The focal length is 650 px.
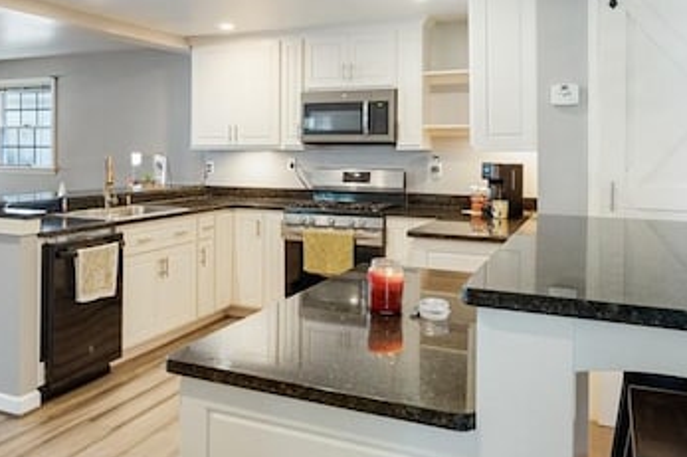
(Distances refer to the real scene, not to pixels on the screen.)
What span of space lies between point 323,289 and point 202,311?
3077 mm

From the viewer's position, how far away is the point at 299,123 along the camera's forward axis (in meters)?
5.29

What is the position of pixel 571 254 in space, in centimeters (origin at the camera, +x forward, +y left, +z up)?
(166, -52, -5)

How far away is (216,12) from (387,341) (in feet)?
11.6

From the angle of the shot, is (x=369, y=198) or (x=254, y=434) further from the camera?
(x=369, y=198)

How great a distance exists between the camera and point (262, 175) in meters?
5.83

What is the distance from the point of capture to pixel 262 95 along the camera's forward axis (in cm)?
537

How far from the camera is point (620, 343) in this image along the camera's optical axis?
4.02 ft

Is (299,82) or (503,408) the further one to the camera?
(299,82)

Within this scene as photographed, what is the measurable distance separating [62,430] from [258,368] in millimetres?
2251

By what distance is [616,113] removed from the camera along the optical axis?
10.2 ft

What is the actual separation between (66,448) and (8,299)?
840 millimetres

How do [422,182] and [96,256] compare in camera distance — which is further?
[422,182]

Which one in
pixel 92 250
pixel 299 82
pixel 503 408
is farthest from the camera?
pixel 299 82

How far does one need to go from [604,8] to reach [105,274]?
295 cm

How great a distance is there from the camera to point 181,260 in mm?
4724

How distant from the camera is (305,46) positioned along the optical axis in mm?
5204

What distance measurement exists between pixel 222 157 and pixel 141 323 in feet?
6.84

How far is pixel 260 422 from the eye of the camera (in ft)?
4.70

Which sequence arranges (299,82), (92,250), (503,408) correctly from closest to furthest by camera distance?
1. (503,408)
2. (92,250)
3. (299,82)

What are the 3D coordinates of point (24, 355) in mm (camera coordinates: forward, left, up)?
(3327, 1695, -681)

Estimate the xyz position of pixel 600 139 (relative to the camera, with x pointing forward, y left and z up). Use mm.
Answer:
(3129, -1123, 413)

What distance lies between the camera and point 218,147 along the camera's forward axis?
559 centimetres
